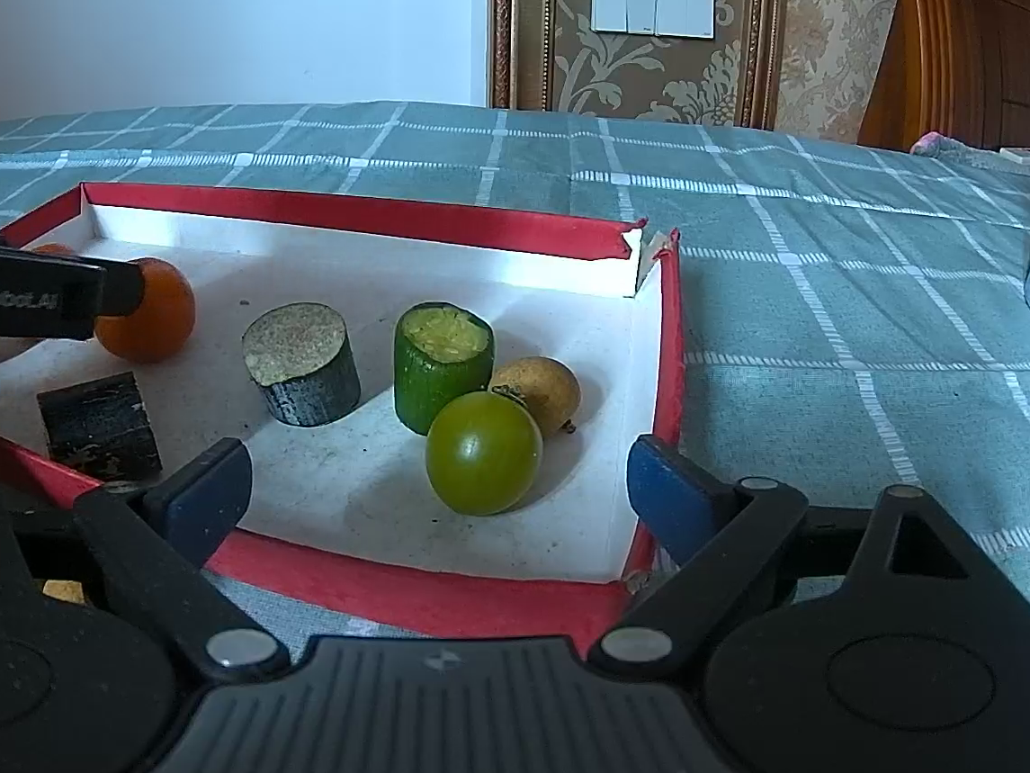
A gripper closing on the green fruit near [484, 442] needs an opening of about 0.03 m.
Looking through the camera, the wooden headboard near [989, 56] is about 0.80 m away.
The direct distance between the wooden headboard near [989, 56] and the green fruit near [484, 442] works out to 1.18 m.
